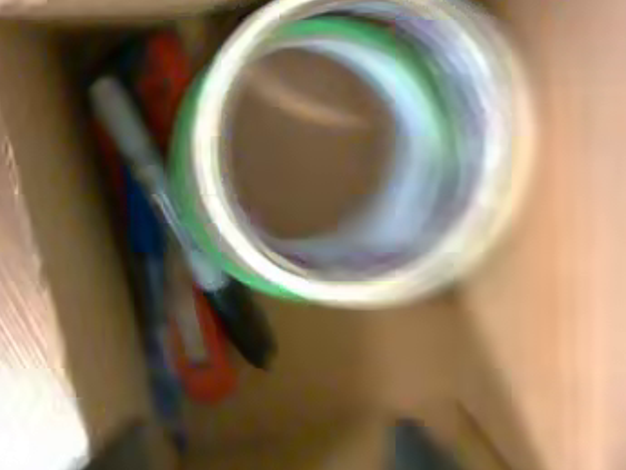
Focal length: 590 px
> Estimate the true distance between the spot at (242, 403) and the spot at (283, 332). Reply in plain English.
Roughly 3.9 cm in a straight line.
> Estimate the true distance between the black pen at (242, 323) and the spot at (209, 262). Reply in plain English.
Roughly 3.3 cm in a straight line.
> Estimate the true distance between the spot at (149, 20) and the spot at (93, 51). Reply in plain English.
Roughly 2.6 cm in a straight line.
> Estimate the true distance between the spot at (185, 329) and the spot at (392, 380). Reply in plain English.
Roughly 9.9 cm in a straight line.
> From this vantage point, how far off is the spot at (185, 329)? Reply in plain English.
Its depth is about 24.9 cm.
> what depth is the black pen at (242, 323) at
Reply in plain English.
25.1 cm from the camera.
